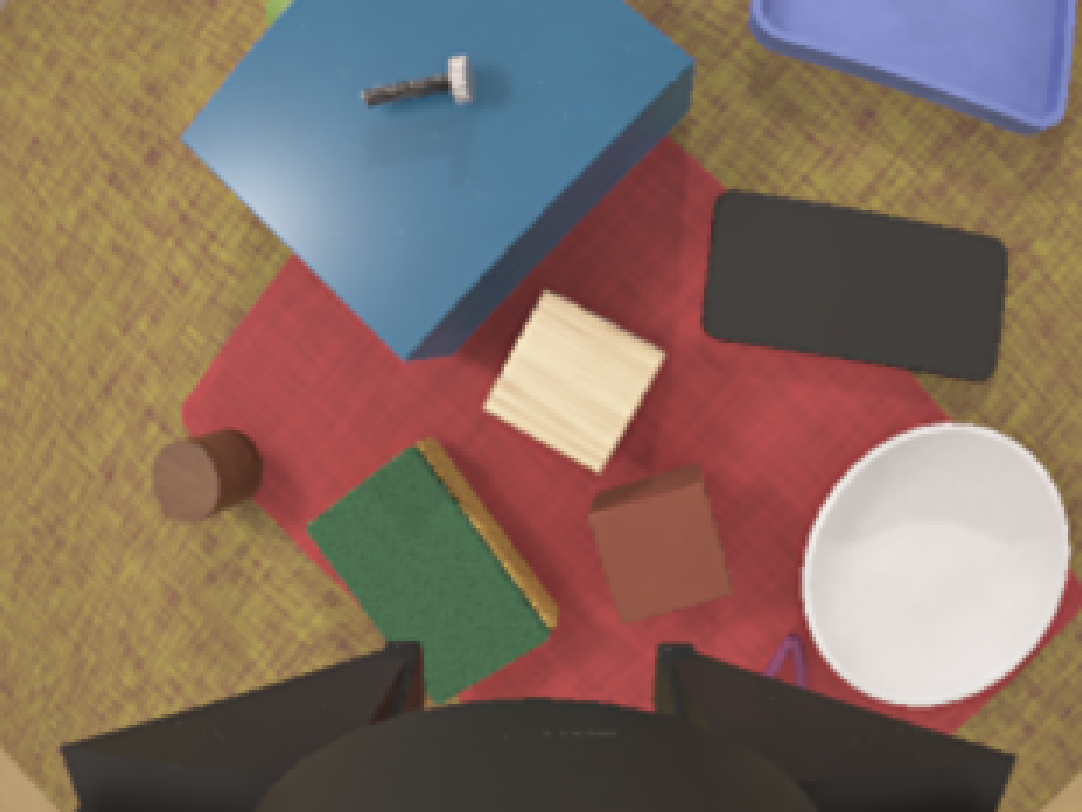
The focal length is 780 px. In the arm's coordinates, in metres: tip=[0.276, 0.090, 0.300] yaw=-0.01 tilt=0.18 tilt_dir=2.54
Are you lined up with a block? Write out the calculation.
Block: at (576, 379)
Going straight down, the gripper lands at: (623, 439)
Error right in the image ≈ -0.018 m
Error up in the image ≈ 0.033 m
Image right, in the arm's axes = (cos(yaw), sin(yaw)) = (cos(-0.01), sin(-0.01)) = (1.000, -0.010)
Image up, in the arm's axes = (-sin(yaw), cos(yaw)) = (0.010, 1.000)
Move = error right * image right + error up * image up = -0.018 * (1.000, -0.010) + 0.033 * (0.010, 1.000) = (-0.018, 0.033) m
Target = tip + move = (0.276, 0.090) + (-0.018, 0.033) = (0.258, 0.123) m
Distance to move = sqrt((-0.018)^2 + 0.033^2) = 0.038 m
Lined up (within 0.02 m)? 0.038 >= 0.02, so no
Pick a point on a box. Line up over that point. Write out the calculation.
Box: at (435, 159)
Going straight down, the gripper lands at: (623, 439)
Error right in the image ≈ -0.073 m
Error up in the image ≈ 0.123 m
Image right, in the arm's axes = (cos(yaw), sin(yaw)) = (cos(-0.01), sin(-0.01)) = (1.000, -0.010)
Image up, in the arm's axes = (-sin(yaw), cos(yaw)) = (0.010, 1.000)
Move = error right * image right + error up * image up = -0.073 * (1.000, -0.010) + 0.123 * (0.010, 1.000) = (-0.072, 0.124) m
Target = tip + move = (0.276, 0.090) + (-0.072, 0.124) = (0.204, 0.214) m
Distance to move = sqrt((-0.072)^2 + 0.124^2) = 0.143 m
Already lined up (within 0.02 m)? 0.143 >= 0.02, so no
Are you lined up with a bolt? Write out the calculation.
Bolt: at (428, 85)
Going straight down, the gripper lands at: (623, 439)
Error right in the image ≈ -0.073 m
Error up in the image ≈ 0.151 m
Image right, in the arm's axes = (cos(yaw), sin(yaw)) = (cos(-0.01), sin(-0.01)) = (1.000, -0.010)
Image up, in the arm's axes = (-sin(yaw), cos(yaw)) = (0.010, 1.000)
Move = error right * image right + error up * image up = -0.073 * (1.000, -0.010) + 0.151 * (0.010, 1.000) = (-0.071, 0.152) m
Target = tip + move = (0.276, 0.090) + (-0.071, 0.152) = (0.205, 0.242) m
Distance to move = sqrt((-0.071)^2 + 0.152^2) = 0.168 m
Lined up (within 0.02 m)? 0.168 >= 0.02, so no
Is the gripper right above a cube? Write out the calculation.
Cube: at (660, 544)
Going straight down, the gripper lands at: (623, 439)
Error right in the image ≈ 0.019 m
Error up in the image ≈ -0.037 m
Image right, in the arm's axes = (cos(yaw), sin(yaw)) = (cos(-0.01), sin(-0.01)) = (1.000, -0.010)
Image up, in the arm's axes = (-sin(yaw), cos(yaw)) = (0.010, 1.000)
Move = error right * image right + error up * image up = 0.019 * (1.000, -0.010) + (-0.037) * (0.010, 1.000) = (0.019, -0.037) m
Target = tip + move = (0.276, 0.090) + (0.019, -0.037) = (0.295, 0.053) m
Distance to move = sqrt(0.019^2 + (-0.037)^2) = 0.042 m
Lined up (within 0.02 m)? 0.042 >= 0.02, so no
